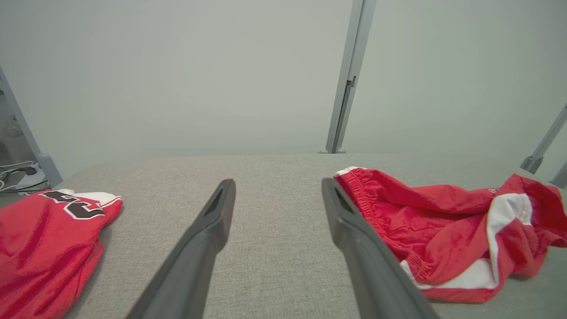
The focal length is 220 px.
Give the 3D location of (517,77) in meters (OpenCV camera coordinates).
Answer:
(0.888, -0.353, 0.769)

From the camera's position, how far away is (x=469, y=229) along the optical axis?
0.916 feet

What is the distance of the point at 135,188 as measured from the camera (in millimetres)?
348

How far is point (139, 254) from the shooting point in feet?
0.797

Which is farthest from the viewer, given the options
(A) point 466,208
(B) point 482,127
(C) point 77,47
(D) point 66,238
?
(B) point 482,127

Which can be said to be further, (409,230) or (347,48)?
(347,48)

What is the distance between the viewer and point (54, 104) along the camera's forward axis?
598 millimetres

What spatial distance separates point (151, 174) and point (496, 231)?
1.720 ft

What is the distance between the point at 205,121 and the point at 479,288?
28.46 inches

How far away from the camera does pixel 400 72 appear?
718 mm

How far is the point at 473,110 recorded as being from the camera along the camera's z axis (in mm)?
827

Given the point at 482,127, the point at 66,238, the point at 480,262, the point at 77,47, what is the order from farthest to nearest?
the point at 482,127 > the point at 77,47 > the point at 480,262 > the point at 66,238

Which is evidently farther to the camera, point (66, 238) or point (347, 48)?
point (347, 48)

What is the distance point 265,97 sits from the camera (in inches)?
27.16

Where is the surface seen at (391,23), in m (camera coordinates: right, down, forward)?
(0.324, -0.442, 0.637)

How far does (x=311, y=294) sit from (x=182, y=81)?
0.649 meters

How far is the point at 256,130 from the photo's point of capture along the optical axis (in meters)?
0.742

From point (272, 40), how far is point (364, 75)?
1.049ft

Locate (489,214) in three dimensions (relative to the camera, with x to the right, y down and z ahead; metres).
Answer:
(0.267, 0.058, 0.270)

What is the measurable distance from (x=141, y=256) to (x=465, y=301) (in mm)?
360

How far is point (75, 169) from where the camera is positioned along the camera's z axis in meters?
0.709

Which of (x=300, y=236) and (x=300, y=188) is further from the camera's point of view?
(x=300, y=188)

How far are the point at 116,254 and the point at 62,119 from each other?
26.04 inches
